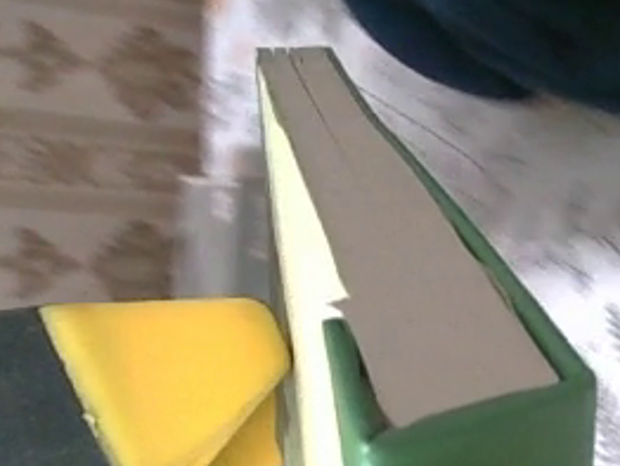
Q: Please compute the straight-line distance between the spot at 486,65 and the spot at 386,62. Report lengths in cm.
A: roughly 14.7 cm
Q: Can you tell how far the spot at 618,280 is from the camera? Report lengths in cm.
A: 26.7 cm from the camera.
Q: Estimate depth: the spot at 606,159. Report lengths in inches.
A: Maybe 10.8 in.
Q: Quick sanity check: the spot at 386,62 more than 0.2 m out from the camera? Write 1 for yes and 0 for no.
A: 1
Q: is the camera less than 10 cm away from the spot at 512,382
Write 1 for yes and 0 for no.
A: 1
